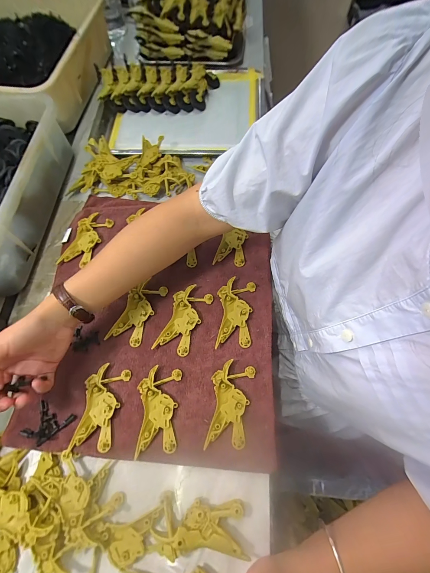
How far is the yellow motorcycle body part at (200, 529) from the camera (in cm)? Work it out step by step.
Endpoints: (151, 548), (241, 547)
Actual size ~ 9.9 cm
Size in the image = sqrt((241 - 151)**2 + (548 - 547)**2) = 90 px
Focal length ~ 260 px
Depth = focal length * actual size / size in the image = 260 * 9.9 / 90 = 28.6 cm
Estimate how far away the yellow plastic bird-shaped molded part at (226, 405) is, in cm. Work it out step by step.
Endpoints: (247, 366), (236, 449)
Actual size ~ 10.7 cm
Size in the image = sqrt((247 - 236)**2 + (449 - 366)**2) = 84 px
Depth = focal length * actual size / size in the image = 260 * 10.7 / 84 = 33.1 cm
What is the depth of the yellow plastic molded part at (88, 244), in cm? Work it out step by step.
Endpoints: (96, 212), (62, 263)
Actual size ~ 10.4 cm
Size in the image = sqrt((96 - 62)**2 + (263 - 212)**2) = 61 px
Depth = focal length * actual size / size in the image = 260 * 10.4 / 61 = 44.3 cm
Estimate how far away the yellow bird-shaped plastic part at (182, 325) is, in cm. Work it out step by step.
Endpoints: (193, 284), (164, 344)
Actual size ~ 9.7 cm
Size in the image = sqrt((193 - 164)**2 + (344 - 284)**2) = 67 px
Depth = focal length * actual size / size in the image = 260 * 9.7 / 67 = 37.6 cm
